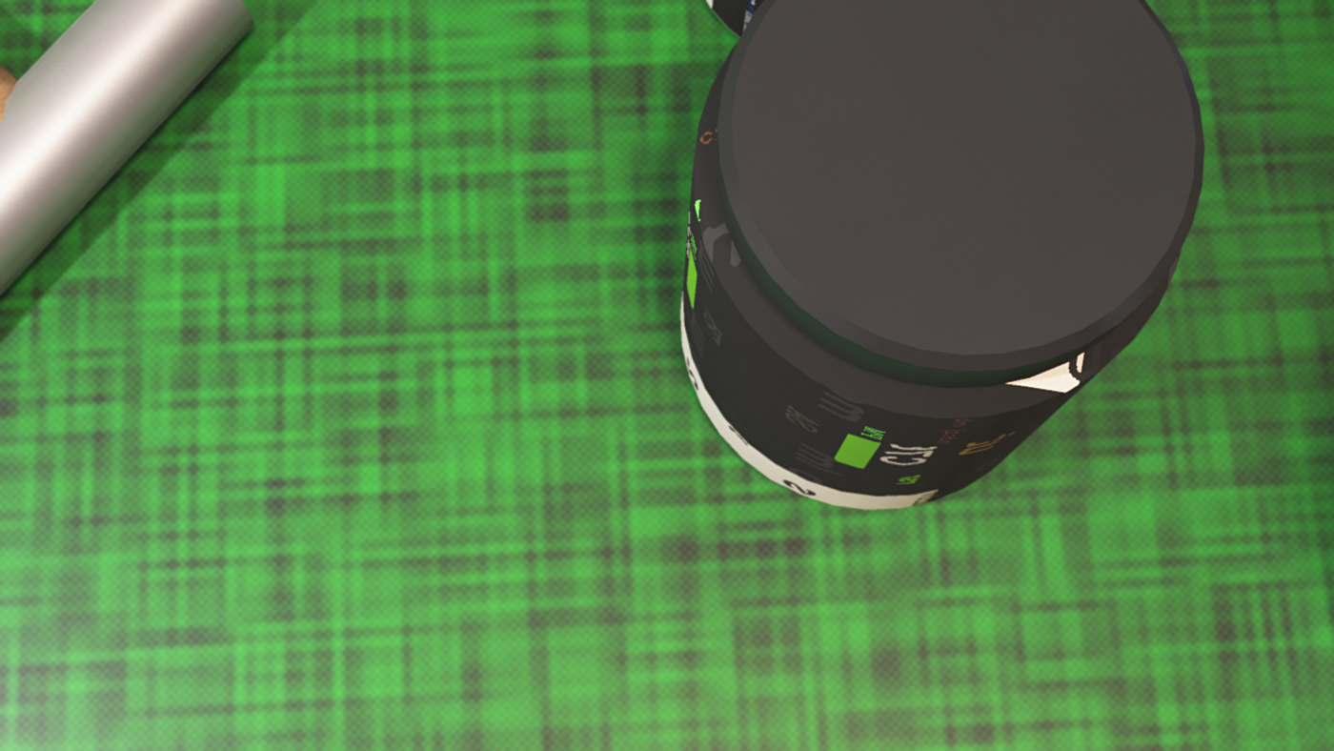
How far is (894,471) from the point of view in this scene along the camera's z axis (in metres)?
0.315

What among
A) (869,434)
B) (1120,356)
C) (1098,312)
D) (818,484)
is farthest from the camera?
(1120,356)

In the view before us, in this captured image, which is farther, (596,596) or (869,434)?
(596,596)

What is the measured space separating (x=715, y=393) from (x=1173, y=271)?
0.318 ft

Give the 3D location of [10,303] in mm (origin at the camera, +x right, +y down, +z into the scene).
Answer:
(-142, -16, 372)

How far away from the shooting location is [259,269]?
1.228 ft

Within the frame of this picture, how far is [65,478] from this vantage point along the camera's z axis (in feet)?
1.190

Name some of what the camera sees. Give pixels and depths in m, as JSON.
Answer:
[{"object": "jar", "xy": [928, 230], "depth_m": 0.257}]

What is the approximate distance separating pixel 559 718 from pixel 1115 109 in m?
0.169

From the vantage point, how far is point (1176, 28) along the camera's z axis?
391 millimetres

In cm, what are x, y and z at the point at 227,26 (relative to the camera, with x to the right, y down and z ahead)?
(-9.5, -7.5, 36.9)

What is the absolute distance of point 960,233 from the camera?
10.11 inches

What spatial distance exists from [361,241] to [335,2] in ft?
0.188

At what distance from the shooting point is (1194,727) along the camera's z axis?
354mm

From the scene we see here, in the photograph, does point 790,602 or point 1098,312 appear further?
point 790,602

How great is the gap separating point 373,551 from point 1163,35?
19.0cm

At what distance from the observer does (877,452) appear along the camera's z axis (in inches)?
11.86

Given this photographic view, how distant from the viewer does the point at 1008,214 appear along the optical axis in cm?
25.8
